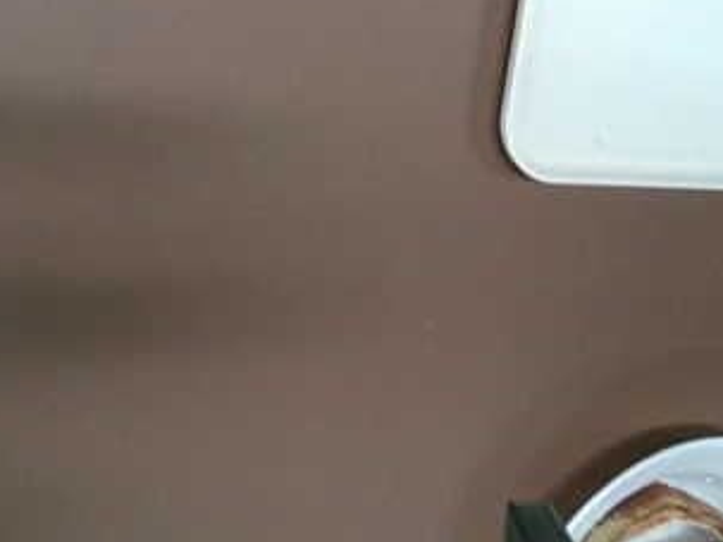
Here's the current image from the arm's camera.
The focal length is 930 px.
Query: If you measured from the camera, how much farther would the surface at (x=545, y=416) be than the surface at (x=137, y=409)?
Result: The gap is 10.0 cm.
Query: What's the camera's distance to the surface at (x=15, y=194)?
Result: About 39.3 cm.
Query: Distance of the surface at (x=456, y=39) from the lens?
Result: Approximately 44.9 cm.
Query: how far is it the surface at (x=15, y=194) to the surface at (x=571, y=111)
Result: Around 28.1 cm.
